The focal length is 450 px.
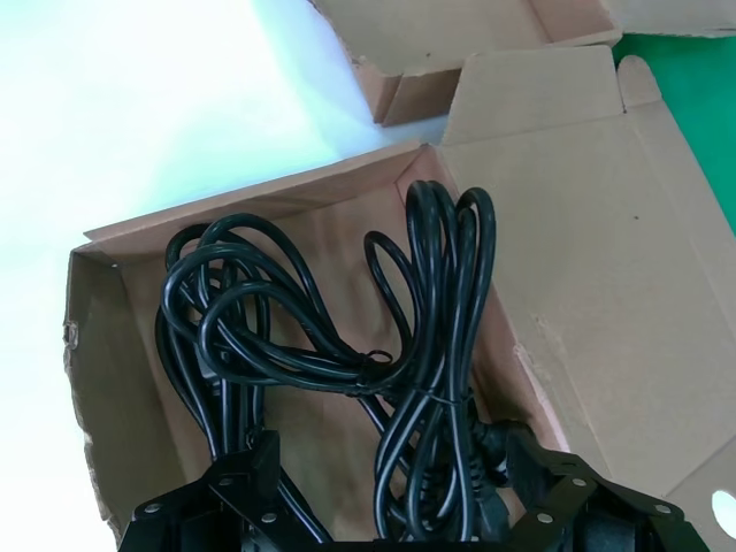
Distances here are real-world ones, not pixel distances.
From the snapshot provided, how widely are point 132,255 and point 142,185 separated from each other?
0.176 ft

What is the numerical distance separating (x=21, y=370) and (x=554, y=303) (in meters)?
0.293

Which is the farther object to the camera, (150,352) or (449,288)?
(150,352)

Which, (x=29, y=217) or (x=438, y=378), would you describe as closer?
(x=438, y=378)

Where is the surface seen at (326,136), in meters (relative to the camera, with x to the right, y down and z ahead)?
(-0.030, -0.096, 0.302)

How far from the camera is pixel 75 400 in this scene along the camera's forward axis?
0.635 ft

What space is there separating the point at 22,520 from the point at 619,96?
443mm

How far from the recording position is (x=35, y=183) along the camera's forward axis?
0.837 feet

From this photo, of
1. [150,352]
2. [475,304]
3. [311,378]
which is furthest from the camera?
[150,352]

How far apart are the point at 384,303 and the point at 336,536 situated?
0.442 ft

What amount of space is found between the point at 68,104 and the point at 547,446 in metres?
0.344

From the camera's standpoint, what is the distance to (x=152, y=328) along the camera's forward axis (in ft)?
0.821

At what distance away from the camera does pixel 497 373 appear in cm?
26.4

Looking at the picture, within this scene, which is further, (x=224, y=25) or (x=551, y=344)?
(x=224, y=25)

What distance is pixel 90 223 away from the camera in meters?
0.257

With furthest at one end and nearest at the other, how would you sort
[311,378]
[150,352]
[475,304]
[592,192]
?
[592,192] → [150,352] → [311,378] → [475,304]

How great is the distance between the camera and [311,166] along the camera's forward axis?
0.295 metres

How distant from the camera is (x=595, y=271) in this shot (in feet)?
0.910

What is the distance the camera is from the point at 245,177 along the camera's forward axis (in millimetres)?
284

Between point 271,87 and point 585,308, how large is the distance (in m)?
0.246

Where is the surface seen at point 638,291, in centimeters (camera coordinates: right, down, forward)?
(17.2, 0.8, 28.6)

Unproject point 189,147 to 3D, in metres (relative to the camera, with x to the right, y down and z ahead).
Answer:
(-0.113, -0.082, 0.280)

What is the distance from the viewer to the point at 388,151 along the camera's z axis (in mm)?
249
